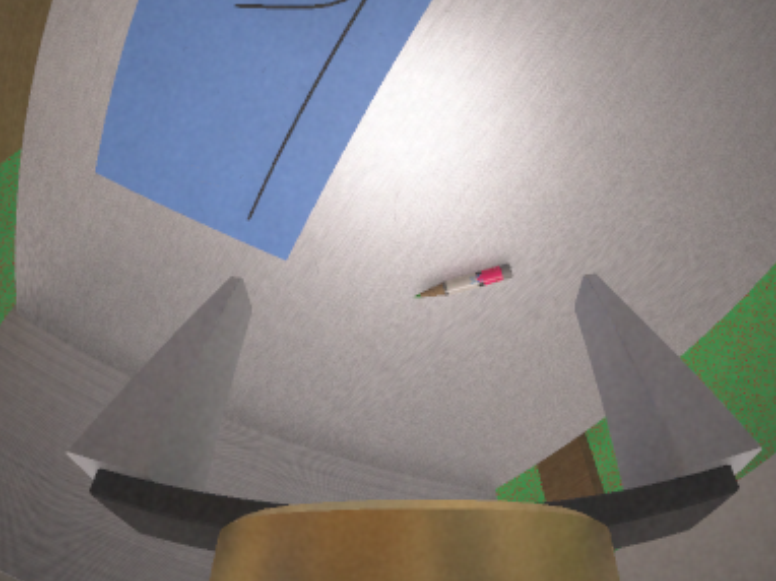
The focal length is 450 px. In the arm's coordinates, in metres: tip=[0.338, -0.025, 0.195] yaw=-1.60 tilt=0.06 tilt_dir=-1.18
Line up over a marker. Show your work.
Marker: pixel (470, 281)
Going straight down, the gripper lands at: (393, 69)
Gap right in the picture ≈ 0.070 m
Gap up in the picture ≈ -0.205 m
Picture right, in the arm's axes = (cos(yaw), sin(yaw)) = (cos(-1.60), sin(-1.60)) = (-0.029, -1.000)
Picture up, in the arm's axes = (-sin(yaw), cos(yaw)) = (1.000, -0.029)
Move = gap right * picture right + gap up * picture up = 0.070 * (-0.029, -1.000) + (-0.205) * (1.000, -0.029) = (-0.207, -0.064) m
New position = tip + move = (0.338, -0.025) + (-0.207, -0.064) = (0.131, -0.089) m
Length of the move = sqrt((-0.207)^2 + (-0.064)^2) = 0.217 m
Already lined up (within 0.02 m)? 0.217 >= 0.02, so no
